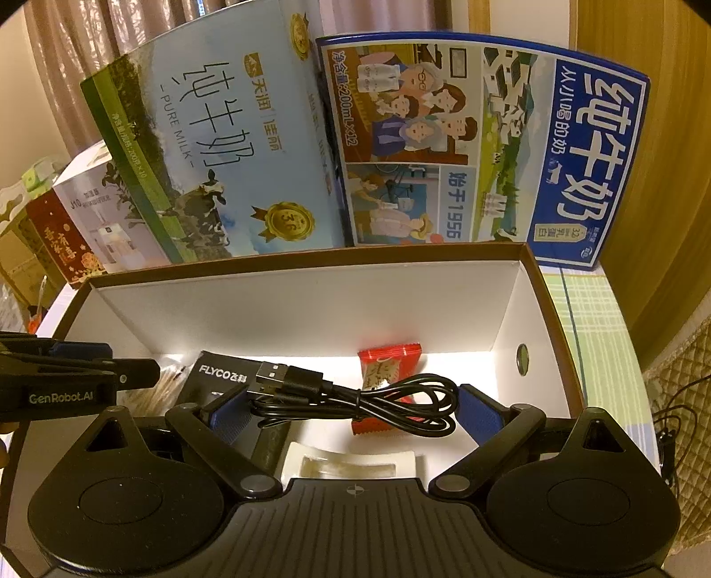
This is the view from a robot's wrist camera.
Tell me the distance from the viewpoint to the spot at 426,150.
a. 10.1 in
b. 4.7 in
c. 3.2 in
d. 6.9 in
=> a
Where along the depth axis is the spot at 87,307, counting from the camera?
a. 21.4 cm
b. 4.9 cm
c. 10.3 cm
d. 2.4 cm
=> a
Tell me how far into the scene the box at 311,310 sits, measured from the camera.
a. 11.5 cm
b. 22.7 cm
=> b
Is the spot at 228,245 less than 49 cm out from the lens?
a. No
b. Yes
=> b
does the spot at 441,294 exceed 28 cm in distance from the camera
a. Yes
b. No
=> b
